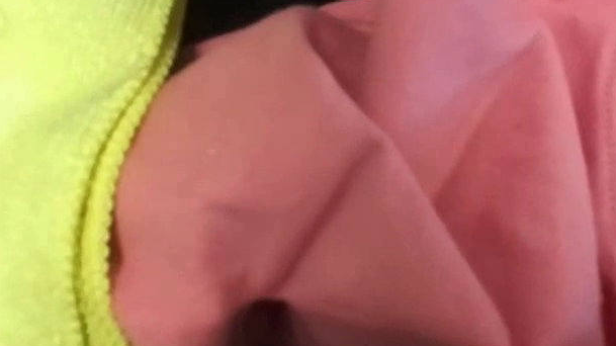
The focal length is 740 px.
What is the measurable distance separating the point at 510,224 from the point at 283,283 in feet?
0.15

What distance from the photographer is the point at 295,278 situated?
14.6 centimetres

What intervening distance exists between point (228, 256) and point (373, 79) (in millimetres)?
46

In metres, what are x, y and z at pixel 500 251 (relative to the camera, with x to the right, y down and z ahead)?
(0.037, 0.015, 0.141)

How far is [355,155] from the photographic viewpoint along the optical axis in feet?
0.47

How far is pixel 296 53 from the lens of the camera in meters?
0.16

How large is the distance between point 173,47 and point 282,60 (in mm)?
33

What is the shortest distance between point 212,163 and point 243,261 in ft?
0.07

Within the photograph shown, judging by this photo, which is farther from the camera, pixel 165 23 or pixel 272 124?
pixel 165 23

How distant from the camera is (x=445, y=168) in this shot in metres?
0.15

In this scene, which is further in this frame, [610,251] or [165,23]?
[165,23]

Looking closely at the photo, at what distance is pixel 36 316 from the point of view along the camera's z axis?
161mm

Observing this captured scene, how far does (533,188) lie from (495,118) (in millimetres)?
18

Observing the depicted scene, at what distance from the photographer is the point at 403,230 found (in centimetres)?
13.8

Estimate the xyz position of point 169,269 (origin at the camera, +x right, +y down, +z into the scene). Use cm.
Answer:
(-2.8, 2.0, 15.2)

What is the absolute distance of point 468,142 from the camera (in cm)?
15.1

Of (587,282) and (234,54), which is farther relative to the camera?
(234,54)

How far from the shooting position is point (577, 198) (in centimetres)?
14.0

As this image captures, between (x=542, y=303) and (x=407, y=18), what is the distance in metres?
0.06

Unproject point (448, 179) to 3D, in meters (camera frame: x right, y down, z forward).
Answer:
(0.029, 0.001, 0.150)

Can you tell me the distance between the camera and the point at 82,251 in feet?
0.52
